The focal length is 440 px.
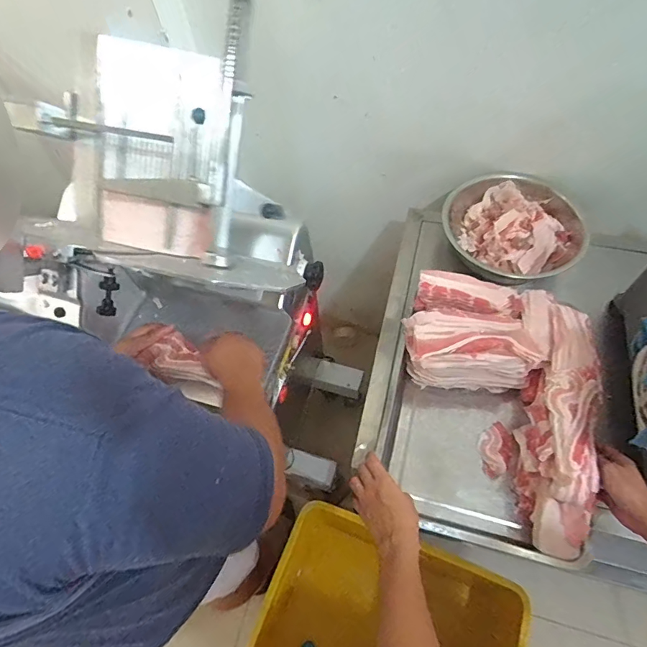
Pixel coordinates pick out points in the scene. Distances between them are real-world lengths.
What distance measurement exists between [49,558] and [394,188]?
1.000 meters

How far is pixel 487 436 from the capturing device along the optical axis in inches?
30.32

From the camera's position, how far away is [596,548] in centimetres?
102.4

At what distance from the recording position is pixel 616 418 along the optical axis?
0.811 m

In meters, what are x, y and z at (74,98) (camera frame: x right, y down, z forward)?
(-0.446, -0.403, 0.781)

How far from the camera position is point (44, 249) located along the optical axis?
2.162ft

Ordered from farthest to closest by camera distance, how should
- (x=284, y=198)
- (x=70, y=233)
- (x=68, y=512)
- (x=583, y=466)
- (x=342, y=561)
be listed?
(x=284, y=198) > (x=342, y=561) > (x=70, y=233) > (x=583, y=466) > (x=68, y=512)

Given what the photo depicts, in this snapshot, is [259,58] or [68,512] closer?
[68,512]

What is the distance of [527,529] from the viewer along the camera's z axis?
68.6cm

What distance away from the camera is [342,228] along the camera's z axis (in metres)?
1.298

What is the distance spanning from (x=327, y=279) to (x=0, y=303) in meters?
0.915

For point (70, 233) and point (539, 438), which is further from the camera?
point (70, 233)

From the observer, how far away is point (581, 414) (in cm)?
63.8

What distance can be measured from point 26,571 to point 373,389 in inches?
24.35

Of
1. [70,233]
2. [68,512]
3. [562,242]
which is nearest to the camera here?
[68,512]

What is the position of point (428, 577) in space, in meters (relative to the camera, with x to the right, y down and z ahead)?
(0.258, 0.623, 1.068)

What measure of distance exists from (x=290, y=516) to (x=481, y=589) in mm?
618

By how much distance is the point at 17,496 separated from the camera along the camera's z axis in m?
0.258

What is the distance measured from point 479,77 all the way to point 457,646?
1347mm

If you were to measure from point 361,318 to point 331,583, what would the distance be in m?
0.813

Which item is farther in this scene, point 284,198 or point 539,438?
point 284,198

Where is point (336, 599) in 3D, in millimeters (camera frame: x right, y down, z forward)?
(32, 695, 1096)

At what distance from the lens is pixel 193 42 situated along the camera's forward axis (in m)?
0.933
